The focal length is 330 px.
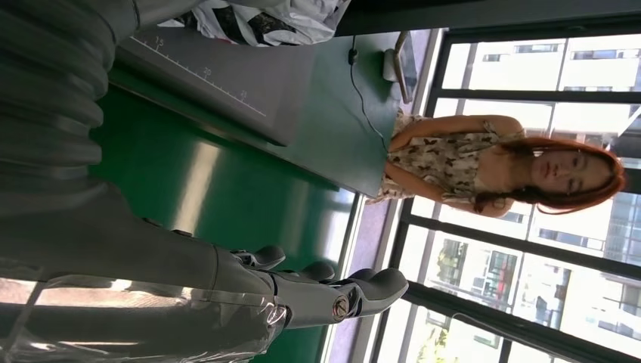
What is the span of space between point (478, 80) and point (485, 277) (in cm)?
169.8

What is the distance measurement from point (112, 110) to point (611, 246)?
2914 mm

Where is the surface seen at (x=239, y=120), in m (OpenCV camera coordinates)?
(-0.080, -0.066, 0.329)

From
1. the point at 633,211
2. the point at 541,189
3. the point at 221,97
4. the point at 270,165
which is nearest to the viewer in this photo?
the point at 221,97

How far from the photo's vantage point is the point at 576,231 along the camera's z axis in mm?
2303

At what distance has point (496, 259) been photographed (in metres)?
2.55

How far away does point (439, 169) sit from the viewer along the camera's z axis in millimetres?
1152

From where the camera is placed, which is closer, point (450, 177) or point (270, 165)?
point (270, 165)

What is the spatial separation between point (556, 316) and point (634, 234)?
2.430 feet

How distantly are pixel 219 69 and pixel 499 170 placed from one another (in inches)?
39.72

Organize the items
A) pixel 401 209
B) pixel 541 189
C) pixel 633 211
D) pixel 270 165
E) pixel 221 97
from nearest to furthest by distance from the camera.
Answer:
pixel 221 97 → pixel 270 165 → pixel 541 189 → pixel 633 211 → pixel 401 209

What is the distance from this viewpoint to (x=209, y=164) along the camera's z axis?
395 mm

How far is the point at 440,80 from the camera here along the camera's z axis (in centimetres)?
304.8

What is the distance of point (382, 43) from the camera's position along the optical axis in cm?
60.2

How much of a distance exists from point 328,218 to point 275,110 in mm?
337

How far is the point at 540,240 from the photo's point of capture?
2.41 m

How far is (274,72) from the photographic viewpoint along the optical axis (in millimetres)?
351

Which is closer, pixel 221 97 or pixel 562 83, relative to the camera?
pixel 221 97

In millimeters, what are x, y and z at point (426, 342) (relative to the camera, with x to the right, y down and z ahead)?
(894, 1305, 2700)

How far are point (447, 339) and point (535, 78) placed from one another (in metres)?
2.24

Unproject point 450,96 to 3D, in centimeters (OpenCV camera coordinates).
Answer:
(120.5, -82.6, 299.3)

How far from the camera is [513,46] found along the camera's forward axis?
9.020 ft

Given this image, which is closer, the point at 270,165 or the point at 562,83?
the point at 270,165
